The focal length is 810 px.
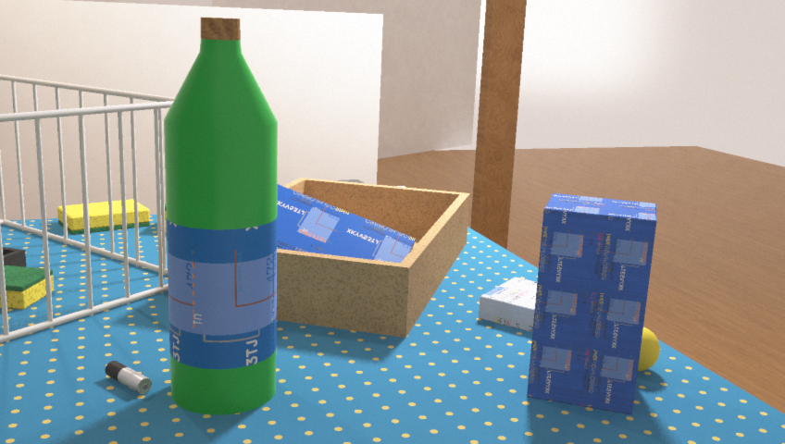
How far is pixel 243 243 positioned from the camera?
0.625m

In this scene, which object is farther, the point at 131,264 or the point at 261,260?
the point at 131,264

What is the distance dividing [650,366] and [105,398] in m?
0.488

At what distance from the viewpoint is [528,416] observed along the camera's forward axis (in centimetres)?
67.3

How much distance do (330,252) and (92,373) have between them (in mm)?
279

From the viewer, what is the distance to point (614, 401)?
68.5cm

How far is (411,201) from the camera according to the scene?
117.8 centimetres

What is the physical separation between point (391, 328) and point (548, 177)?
14.980ft

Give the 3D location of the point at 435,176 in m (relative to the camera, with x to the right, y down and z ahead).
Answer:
(0.273, -0.291, 5.129)

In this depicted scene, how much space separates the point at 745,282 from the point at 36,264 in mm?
2903

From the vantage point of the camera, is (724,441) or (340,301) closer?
(724,441)

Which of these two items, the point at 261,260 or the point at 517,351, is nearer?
the point at 261,260

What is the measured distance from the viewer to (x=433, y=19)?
229.56 inches

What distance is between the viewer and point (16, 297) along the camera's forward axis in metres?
0.852

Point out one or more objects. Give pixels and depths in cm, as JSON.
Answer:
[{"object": "box", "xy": [591, 301], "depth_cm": 67.1}]

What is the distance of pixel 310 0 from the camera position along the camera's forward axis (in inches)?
193.01

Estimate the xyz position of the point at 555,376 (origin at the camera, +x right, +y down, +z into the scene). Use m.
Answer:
(0.140, 0.132, 0.695)

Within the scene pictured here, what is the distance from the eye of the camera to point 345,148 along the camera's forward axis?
168.4 centimetres
